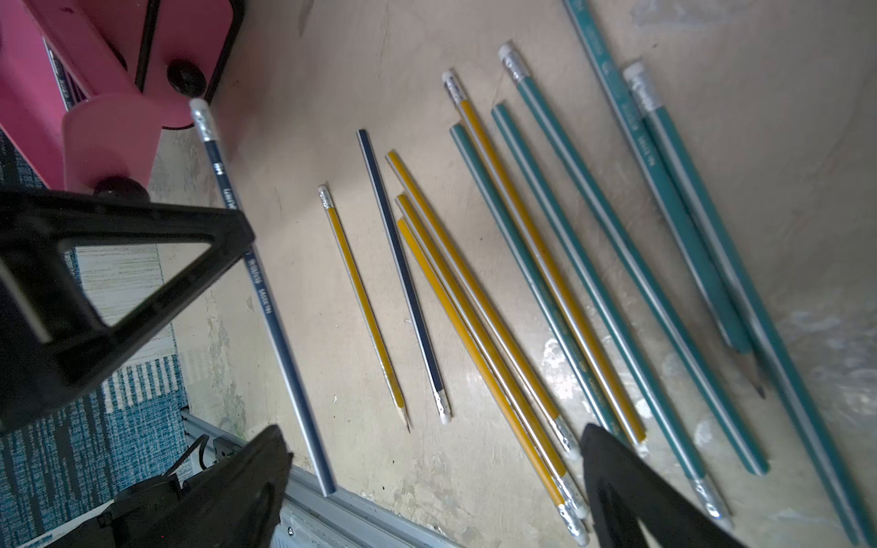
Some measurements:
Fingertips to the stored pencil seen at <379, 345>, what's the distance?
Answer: Around 13.6 cm to the stored pencil seen at <379, 345>.
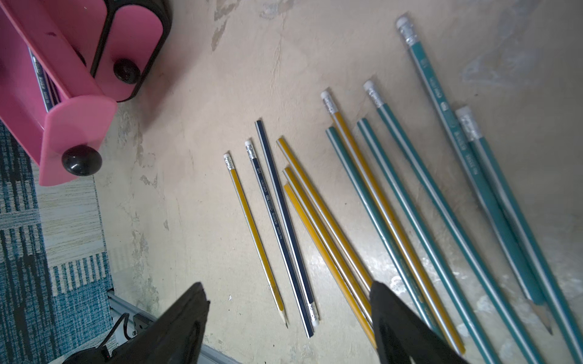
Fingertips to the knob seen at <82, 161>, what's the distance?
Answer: Around 25.2 cm to the knob seen at <82, 161>.
